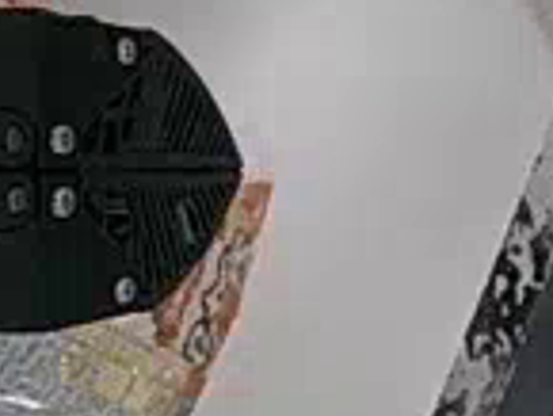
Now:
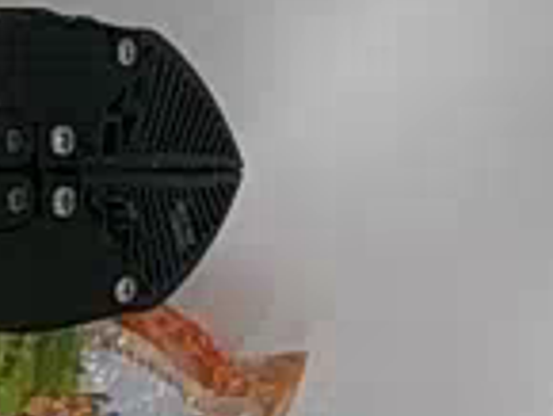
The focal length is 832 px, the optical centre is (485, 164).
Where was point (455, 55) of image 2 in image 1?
[291, 148]
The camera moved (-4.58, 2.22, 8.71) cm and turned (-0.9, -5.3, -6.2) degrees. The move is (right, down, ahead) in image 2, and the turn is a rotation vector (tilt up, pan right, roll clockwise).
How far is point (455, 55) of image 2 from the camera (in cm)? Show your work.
Match in image 1: (291, 148)
Lens distortion: small
Without the rotation = (291, 148) rotated by (0.9, 5.3, 6.2) degrees = (374, 119)
Shift in x = 374 - 455 = -81 px
Pixels from centre = 374 - 485 = -111 px
Depth = (focal length × move right - pixels from centre × move ahead) / shift = (832 × (-4.58) - (-111) × 8.71) / (-81) = (-3810.56 - (-966.81)) / (-81) = -2843.75 / (-81) = 35.1 cm
